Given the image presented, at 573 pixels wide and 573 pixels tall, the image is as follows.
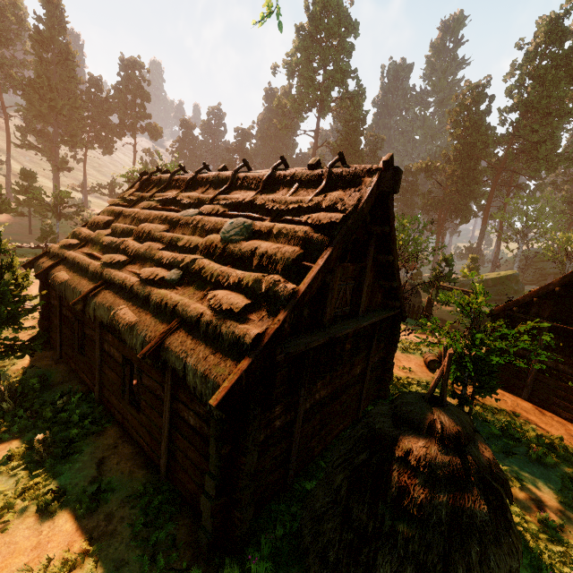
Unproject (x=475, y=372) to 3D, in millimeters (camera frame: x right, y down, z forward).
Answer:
(6857, 3129, 10375)

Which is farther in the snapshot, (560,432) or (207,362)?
(560,432)

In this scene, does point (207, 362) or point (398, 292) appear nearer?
point (207, 362)

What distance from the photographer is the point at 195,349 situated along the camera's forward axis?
5230 millimetres

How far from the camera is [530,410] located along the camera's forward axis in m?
12.1

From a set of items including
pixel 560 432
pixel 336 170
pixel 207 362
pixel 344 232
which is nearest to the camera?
pixel 207 362

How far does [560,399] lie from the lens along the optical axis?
1190 centimetres

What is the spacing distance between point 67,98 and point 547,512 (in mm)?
69946

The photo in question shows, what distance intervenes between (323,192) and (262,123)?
7094 centimetres

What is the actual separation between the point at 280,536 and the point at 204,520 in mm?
1449

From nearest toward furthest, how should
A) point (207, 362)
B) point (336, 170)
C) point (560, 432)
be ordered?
1. point (207, 362)
2. point (336, 170)
3. point (560, 432)

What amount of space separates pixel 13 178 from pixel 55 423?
77229mm

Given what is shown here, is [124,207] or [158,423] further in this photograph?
[124,207]

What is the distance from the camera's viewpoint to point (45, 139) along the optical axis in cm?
5003

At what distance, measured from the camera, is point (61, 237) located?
42.6 metres

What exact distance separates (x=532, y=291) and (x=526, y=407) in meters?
5.06

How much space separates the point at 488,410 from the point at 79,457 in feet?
46.3

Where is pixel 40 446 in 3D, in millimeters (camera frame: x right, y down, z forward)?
(-6434, 4184, 7500)

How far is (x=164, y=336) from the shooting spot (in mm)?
5633

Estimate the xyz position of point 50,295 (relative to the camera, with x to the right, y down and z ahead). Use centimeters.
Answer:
(-972, 35, 1180)

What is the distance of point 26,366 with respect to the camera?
10758 millimetres

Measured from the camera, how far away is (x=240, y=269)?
6.48 metres

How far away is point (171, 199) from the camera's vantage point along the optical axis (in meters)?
10.7
